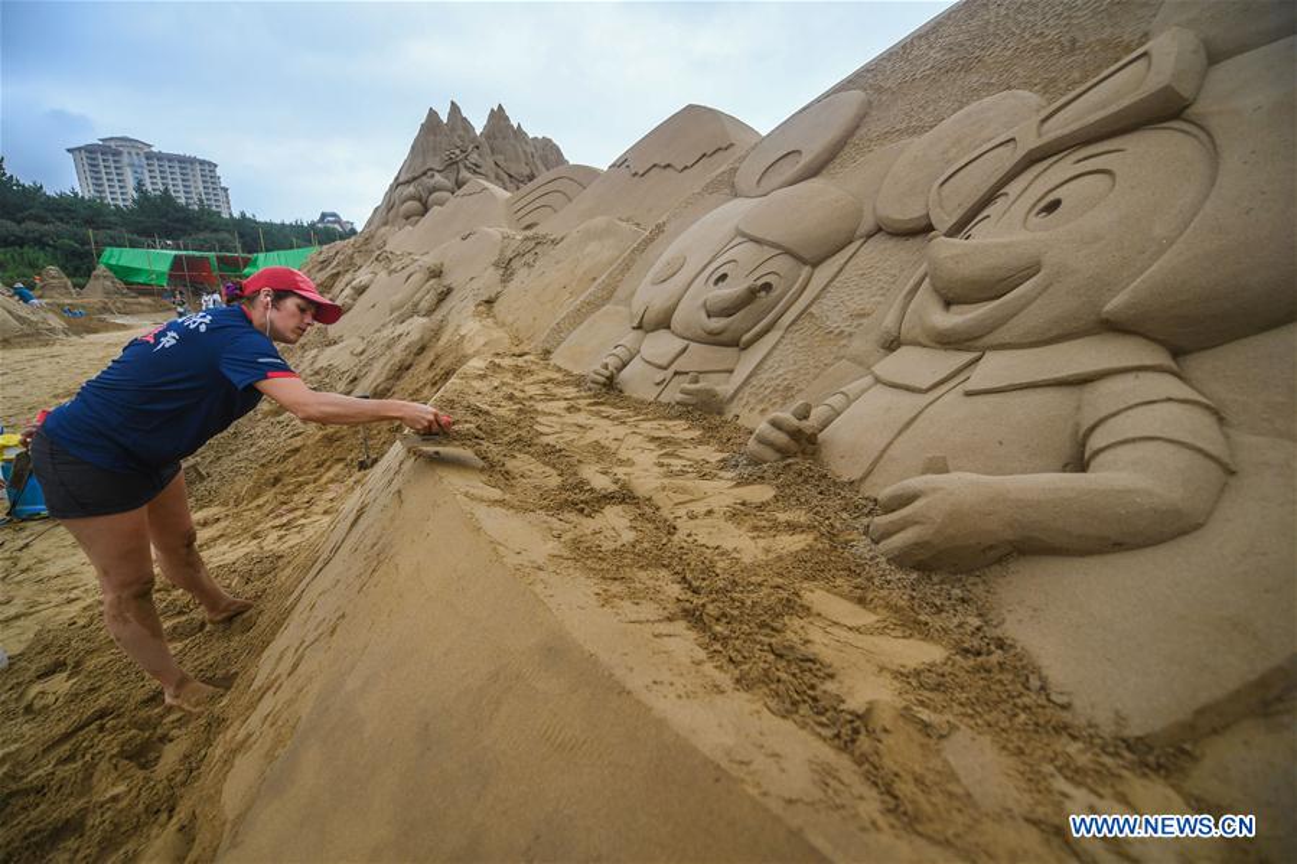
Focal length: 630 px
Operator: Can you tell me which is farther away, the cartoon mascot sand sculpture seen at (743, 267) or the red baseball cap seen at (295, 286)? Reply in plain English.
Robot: Between the cartoon mascot sand sculpture seen at (743, 267) and the red baseball cap seen at (295, 286), the greater distance from the camera belongs to the cartoon mascot sand sculpture.
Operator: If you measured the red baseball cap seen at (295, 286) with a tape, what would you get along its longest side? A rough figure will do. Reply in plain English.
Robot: The physical length of the red baseball cap seen at (295, 286) comes to roughly 26cm.
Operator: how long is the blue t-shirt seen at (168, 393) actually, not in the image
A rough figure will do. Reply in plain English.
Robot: The physical length of the blue t-shirt seen at (168, 393) comes to roughly 59cm.
